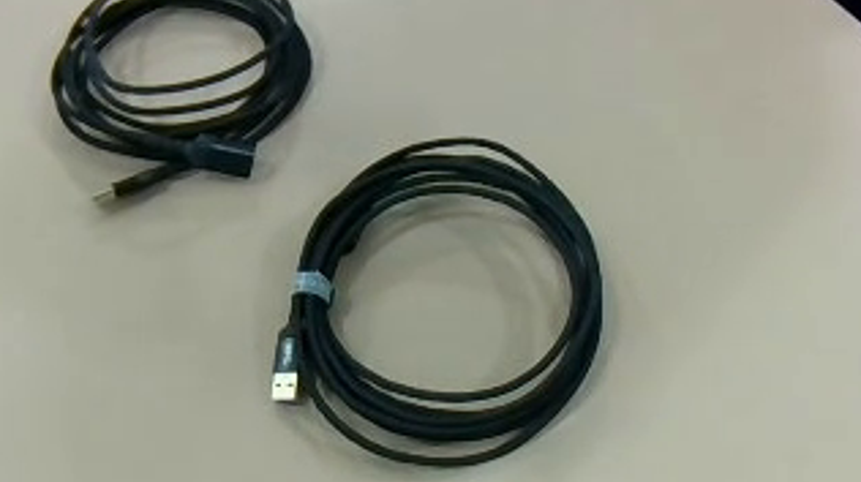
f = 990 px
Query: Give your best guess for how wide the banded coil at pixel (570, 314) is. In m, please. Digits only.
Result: 0.142
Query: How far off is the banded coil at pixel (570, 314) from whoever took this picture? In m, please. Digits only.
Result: 0.448
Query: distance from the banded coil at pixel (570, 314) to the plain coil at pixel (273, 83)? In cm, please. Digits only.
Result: 20.6
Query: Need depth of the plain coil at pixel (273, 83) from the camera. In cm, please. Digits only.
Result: 50.5
